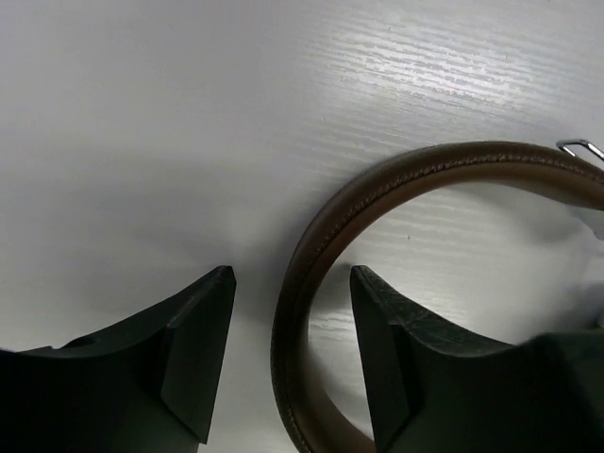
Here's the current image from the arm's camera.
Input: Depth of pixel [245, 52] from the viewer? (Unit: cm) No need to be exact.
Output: The depth of pixel [245, 52] is 13 centimeters.
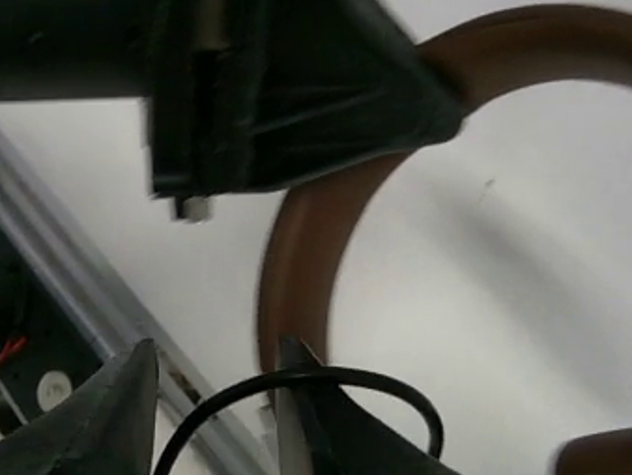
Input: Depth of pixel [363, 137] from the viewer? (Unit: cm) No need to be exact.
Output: The depth of pixel [363, 137] is 23 centimeters.
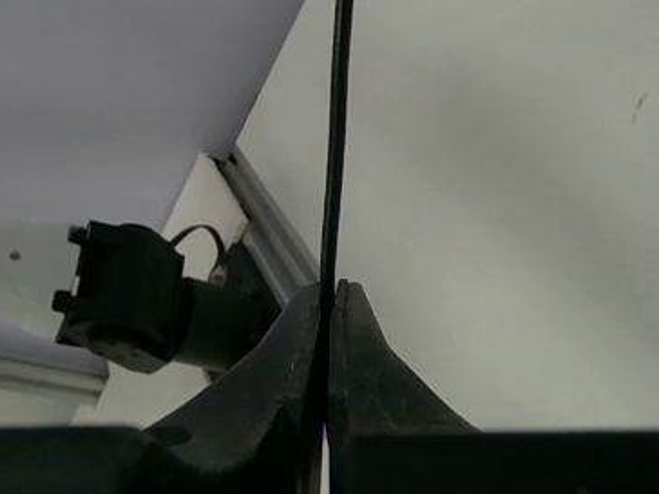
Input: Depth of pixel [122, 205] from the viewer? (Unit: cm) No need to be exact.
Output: The depth of pixel [122, 205] is 78 centimeters.
